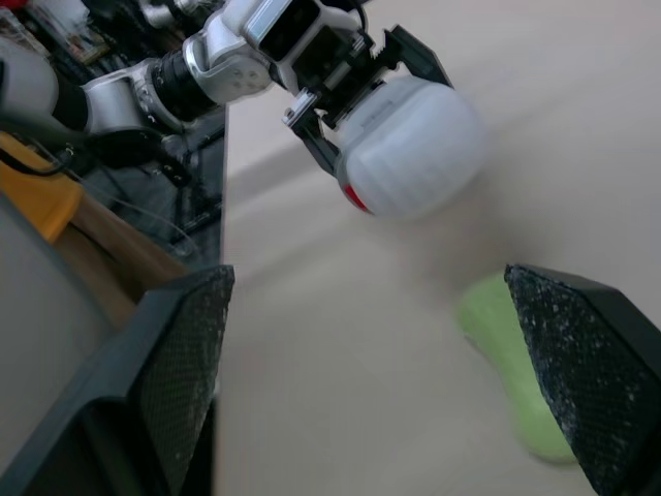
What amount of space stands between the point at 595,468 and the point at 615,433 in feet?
0.034

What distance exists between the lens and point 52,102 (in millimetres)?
330

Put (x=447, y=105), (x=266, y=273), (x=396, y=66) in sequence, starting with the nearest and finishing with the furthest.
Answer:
1. (x=447, y=105)
2. (x=396, y=66)
3. (x=266, y=273)

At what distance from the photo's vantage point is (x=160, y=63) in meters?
0.352

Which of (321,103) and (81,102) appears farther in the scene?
(81,102)

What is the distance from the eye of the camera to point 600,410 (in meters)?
0.068

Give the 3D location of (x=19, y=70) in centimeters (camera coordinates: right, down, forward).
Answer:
(-24.4, -13.5, 30.5)

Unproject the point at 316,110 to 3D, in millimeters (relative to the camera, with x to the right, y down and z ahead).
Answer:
(-12, -89, 262)

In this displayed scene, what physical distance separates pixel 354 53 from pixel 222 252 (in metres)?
0.232

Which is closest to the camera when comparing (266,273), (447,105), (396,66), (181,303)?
(181,303)

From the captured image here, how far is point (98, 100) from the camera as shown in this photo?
0.359 meters

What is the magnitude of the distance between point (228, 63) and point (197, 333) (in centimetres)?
29.3

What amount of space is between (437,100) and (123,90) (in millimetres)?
312

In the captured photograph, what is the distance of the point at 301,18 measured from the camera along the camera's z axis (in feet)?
0.699

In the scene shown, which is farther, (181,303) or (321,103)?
(321,103)

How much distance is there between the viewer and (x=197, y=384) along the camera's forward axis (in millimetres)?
77

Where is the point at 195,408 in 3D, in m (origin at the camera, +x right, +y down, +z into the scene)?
(-0.026, 0.031, 0.076)

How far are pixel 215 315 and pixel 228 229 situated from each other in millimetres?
334

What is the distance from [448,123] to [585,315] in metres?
0.119

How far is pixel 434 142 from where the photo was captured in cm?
16.8

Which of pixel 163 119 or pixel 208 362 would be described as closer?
pixel 208 362

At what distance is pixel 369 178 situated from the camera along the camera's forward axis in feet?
0.571

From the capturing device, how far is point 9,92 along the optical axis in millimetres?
300
